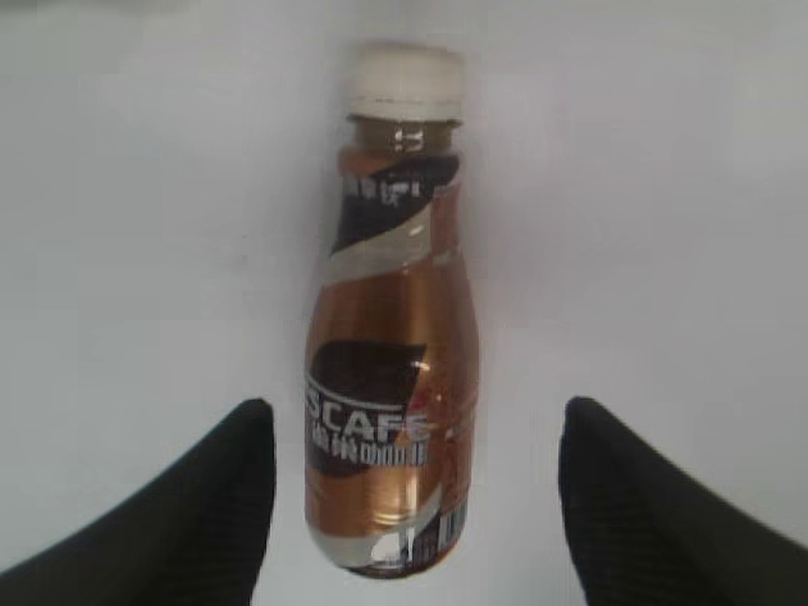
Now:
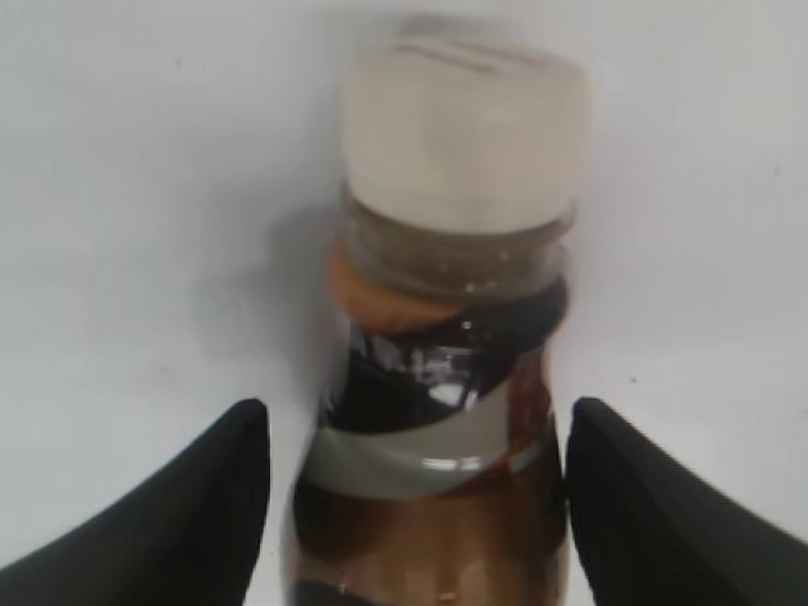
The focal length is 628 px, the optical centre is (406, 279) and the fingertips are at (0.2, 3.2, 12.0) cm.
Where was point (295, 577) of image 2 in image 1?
[313, 351]
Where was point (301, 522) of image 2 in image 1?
[317, 315]
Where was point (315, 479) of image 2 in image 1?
[327, 281]
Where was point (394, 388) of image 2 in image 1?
[372, 208]
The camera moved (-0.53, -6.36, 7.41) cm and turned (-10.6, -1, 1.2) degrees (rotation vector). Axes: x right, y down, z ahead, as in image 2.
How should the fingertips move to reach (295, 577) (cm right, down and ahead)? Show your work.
Match in image 1: (313, 351)
Lens distortion: small
Without the rotation = (313, 351) rotated by (10.6, 1, -1.2) degrees = (325, 236)
Disparity in y = 236 - 577 = -341 px
Pixels from centre = 236 - 279 = -43 px
Depth = (focal length * move down - pixels from centre * move ahead) / disparity = (628 * (-6.36) - (-43) * 7.41) / (-341) = (-3994.08 - (-318.63)) / (-341) = -3675.45 / (-341) = 10.8 cm
Right of the camera = (x - centre x) * depth / focal length = (295 - 406) * 10.8 / 628 = -1.9 cm
Down from the camera = (y - centre y) * depth / focal length = (577 - 279) * 10.8 / 628 = 5.1 cm
Offset = (right, down, depth) - fingertips = (-1.9, 5.1, 10.8) - (0.2, 3.2, 12.0) = (-2.1, 1.9, -1.2) cm
Between the fingers? maybe
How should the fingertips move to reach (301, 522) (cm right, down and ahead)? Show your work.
Match in image 1: (317, 315)
Lens distortion: small
Without the rotation = (317, 315) rotated by (10.6, 1, -1.2) degrees = (327, 200)
Disparity in y = 200 - 522 = -322 px
Pixels from centre = 200 - 279 = -79 px
Depth = (focal length * move down - pixels from centre * move ahead) / disparity = (628 * (-6.36) - (-79) * 7.41) / (-322) = (-3994.08 - (-585.39)) / (-322) = -3408.69 / (-322) = 10.6 cm
Right of the camera = (x - centre x) * depth / focal length = (301 - 406) * 10.6 / 628 = -1.8 cm
Down from the camera = (y - centre y) * depth / focal length = (522 - 279) * 10.6 / 628 = 4.1 cm
Offset = (right, down, depth) - fingertips = (-1.8, 4.1, 10.6) - (0.2, 3.2, 12.0) = (-2.0, 0.9, -1.4) cm
Between the fingers? yes
